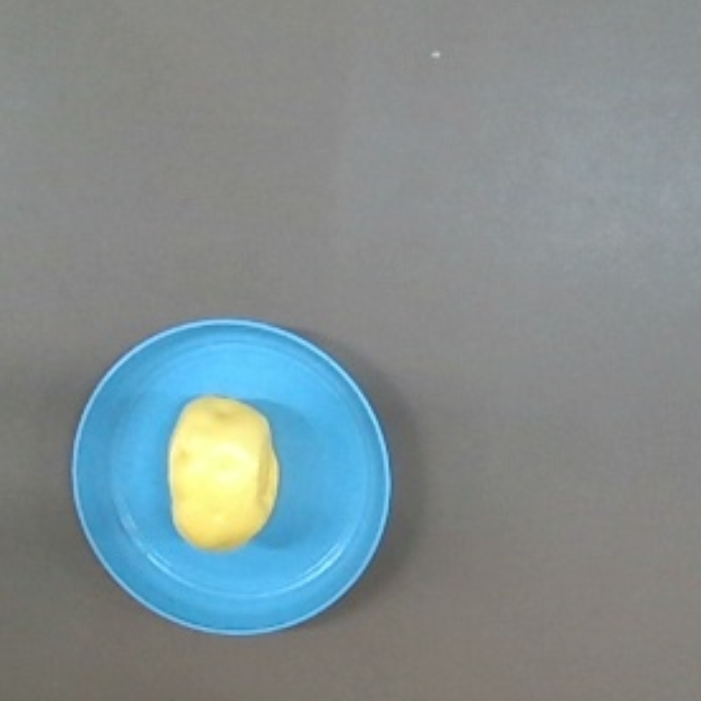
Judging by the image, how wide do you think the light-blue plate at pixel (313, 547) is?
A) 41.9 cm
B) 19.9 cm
B) 19.9 cm
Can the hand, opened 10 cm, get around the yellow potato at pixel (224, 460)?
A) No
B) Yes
B) Yes
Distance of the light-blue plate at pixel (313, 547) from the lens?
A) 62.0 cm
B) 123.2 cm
A) 62.0 cm
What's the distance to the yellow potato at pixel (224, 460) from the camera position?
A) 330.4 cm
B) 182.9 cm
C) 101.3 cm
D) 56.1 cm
D) 56.1 cm
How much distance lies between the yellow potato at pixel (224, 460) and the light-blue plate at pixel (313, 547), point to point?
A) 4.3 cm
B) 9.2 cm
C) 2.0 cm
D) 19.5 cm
B) 9.2 cm
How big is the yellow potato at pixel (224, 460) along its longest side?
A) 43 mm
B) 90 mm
B) 90 mm
